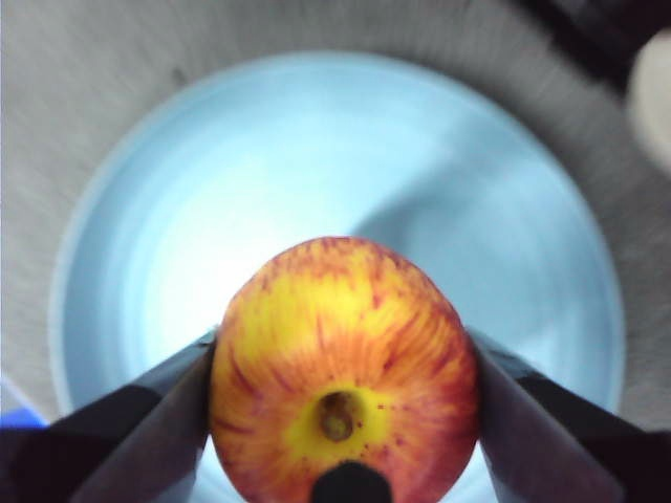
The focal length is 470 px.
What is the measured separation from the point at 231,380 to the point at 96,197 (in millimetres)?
109

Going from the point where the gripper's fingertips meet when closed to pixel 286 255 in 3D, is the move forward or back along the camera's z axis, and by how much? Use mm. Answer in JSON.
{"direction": "back", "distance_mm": 23}

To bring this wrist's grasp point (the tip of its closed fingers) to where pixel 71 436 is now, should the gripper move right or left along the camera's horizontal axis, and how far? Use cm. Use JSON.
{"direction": "left", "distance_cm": 3.8}

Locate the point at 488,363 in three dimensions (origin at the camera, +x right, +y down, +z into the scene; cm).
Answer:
(3.4, 2.6, 11.1)

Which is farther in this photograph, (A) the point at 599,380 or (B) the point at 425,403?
(A) the point at 599,380

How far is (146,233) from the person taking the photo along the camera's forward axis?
18.7 centimetres

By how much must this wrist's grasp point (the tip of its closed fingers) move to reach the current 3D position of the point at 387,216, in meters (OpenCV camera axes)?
(0.017, -0.039, 0.049)

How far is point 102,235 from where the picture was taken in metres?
0.180

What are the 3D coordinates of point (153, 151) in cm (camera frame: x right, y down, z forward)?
(-7.0, -3.6, 17.4)

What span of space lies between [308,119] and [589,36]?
4.04 inches

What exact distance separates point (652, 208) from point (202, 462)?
0.201 metres

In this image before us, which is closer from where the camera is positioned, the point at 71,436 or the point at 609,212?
the point at 71,436

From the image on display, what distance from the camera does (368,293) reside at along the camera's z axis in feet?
0.324

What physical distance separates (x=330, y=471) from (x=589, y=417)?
52 mm

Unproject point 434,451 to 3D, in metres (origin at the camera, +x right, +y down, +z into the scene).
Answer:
(0.020, 0.043, 0.102)

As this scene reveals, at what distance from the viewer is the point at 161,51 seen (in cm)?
19.4

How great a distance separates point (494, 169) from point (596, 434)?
10.8 cm

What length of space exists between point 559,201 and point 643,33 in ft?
0.219

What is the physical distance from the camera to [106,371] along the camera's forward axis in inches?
7.36

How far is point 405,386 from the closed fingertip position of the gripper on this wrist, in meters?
0.038

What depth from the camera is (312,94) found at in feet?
0.565

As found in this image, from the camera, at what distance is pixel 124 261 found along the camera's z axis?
187 mm

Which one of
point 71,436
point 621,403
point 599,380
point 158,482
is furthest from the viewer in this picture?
point 621,403

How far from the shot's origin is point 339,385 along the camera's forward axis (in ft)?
0.319

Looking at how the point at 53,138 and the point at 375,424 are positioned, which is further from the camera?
the point at 53,138

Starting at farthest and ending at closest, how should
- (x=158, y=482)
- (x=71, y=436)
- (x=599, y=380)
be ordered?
(x=599, y=380), (x=158, y=482), (x=71, y=436)

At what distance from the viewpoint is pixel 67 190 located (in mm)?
201
